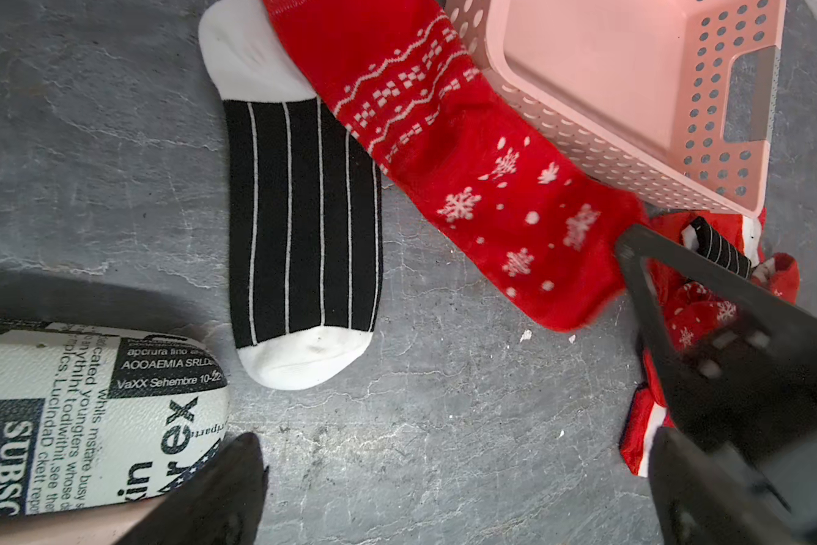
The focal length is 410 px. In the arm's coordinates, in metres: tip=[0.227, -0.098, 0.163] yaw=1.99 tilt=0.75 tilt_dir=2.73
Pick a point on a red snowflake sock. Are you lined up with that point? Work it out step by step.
Red snowflake sock: pixel (534, 220)
Where the gripper would land if lowered straight down: (307, 336)
Gap right in the picture ≈ 0.095 m
Gap up in the picture ≈ 0.054 m
Picture right, in the arm's axes = (cos(yaw), sin(yaw)) = (cos(1.99), sin(1.99)) = (-0.407, 0.913)
Picture up, in the arm's axes = (-sin(yaw), cos(yaw)) = (-0.913, -0.407)
Move = gap right × picture right + gap up × picture up = 0.095 × (-0.407, 0.913) + 0.054 × (-0.913, -0.407) = (-0.088, 0.065) m
Goal = tip + move = (0.227, -0.098) + (-0.088, 0.065) = (0.139, -0.033) m
Length of the move = √((-0.088)² + 0.065²) = 0.109 m
Lined up (within 0.02 m)? 0.109 ≥ 0.02, so no
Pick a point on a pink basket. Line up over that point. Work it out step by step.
Pink basket: pixel (607, 8)
Where the gripper would land if lowered straight down: (307, 336)
Gap right in the picture ≈ 0.249 m
Gap up in the picture ≈ 0.225 m
Picture right, in the arm's axes = (cos(yaw), sin(yaw)) = (cos(1.99), sin(1.99)) = (-0.407, 0.913)
Picture up, in the arm's axes = (-sin(yaw), cos(yaw)) = (-0.913, -0.407)
Move = gap right × picture right + gap up × picture up = 0.249 × (-0.407, 0.913) + 0.225 × (-0.913, -0.407) = (-0.307, 0.136) m
Goal = tip + move = (0.227, -0.098) + (-0.307, 0.136) = (-0.080, 0.038) m
Length of the move = √((-0.307)² + 0.136²) = 0.336 m
Lined up already (within 0.02 m)? 0.336 ≥ 0.02, so no
